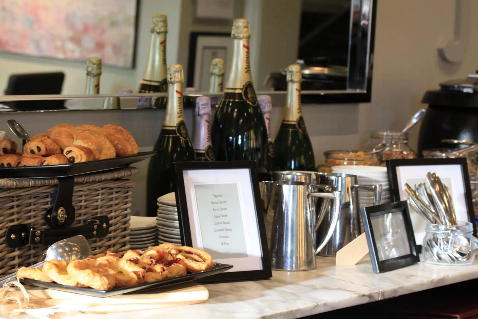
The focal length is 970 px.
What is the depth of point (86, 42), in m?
2.034
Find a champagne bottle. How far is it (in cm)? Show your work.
Location: (239, 109)
Edge pixels: (238, 18), (241, 159)
Size in pixels = √((241 − 238)² + (159 − 18)²) = 141 px
Real size ≈ 31.4 cm
Distance from the camera = focal length × real size ÷ size in pixels = 970 × 31.4 ÷ 141 = 216.0 cm
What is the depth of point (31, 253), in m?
1.675
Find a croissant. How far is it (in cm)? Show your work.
Location: (95, 144)
Edge pixels: (77, 133), (115, 156)
Size in pixels = √((115 − 77)² + (156 − 133)²) = 44 px
Real size ≈ 8.0 cm
Distance from the camera = focal length × real size ÷ size in pixels = 970 × 8.0 ÷ 44 = 176.4 cm
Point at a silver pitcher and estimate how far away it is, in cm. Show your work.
Location: (295, 224)
Edge pixels: (292, 269), (298, 181)
Size in pixels = √((298 − 292)² + (269 − 181)²) = 88 px
Real size ≈ 16.9 cm
Distance from the camera = focal length × real size ÷ size in pixels = 970 × 16.9 ÷ 88 = 186.3 cm
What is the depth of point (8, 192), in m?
1.616
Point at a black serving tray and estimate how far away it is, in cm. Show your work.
Location: (133, 288)
Edge pixels: (21, 282), (232, 266)
Size in pixels = √((232 − 21)² + (282 − 266)²) = 212 px
Real size ≈ 34.0 cm
Distance from the camera = focal length × real size ÷ size in pixels = 970 × 34.0 ÷ 212 = 155.6 cm
